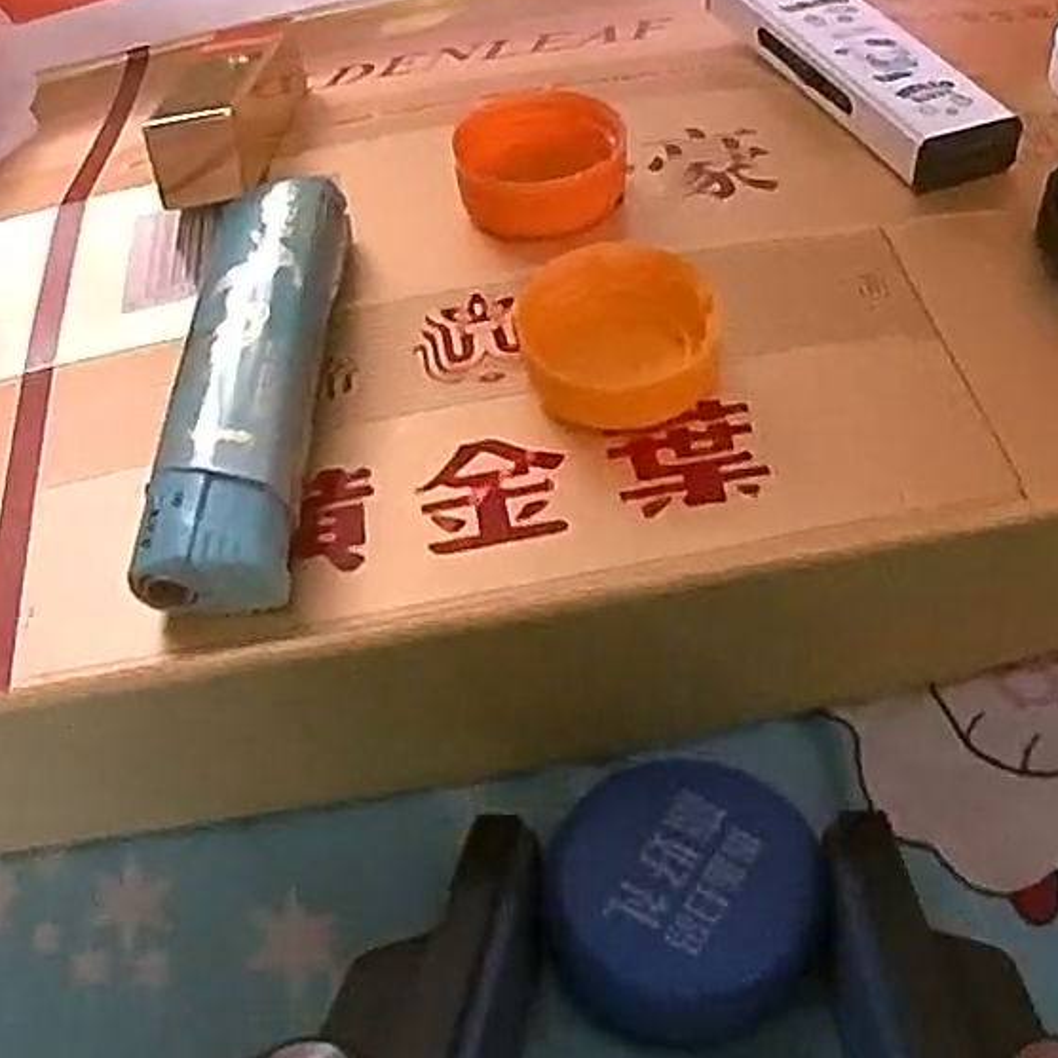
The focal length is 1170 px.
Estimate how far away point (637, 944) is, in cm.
10.8
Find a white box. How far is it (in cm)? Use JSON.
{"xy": [861, 73], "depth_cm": 20.7}
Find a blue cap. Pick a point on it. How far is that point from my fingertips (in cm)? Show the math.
Where the fingertips would meet: at (684, 850), depth ≈ 13.1 cm
Blue cap: at (684, 903), depth ≈ 11.1 cm
Forward = object depth - fingertip depth = 11.1 - 13.1 = -2.0 cm
Right of the fingertips ≈ 0.0 cm
Down from the fingertips ≈ 0.0 cm
Total distance = √(forward² + right² + down²) = √((-2.0)² + 0.0² + 0.0²) = 2.0 cm
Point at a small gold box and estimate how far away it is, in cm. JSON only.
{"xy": [219, 120], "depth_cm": 18.4}
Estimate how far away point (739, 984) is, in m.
0.107
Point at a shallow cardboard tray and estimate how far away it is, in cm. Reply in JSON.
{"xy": [699, 684], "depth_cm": 12.7}
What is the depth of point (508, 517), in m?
0.159
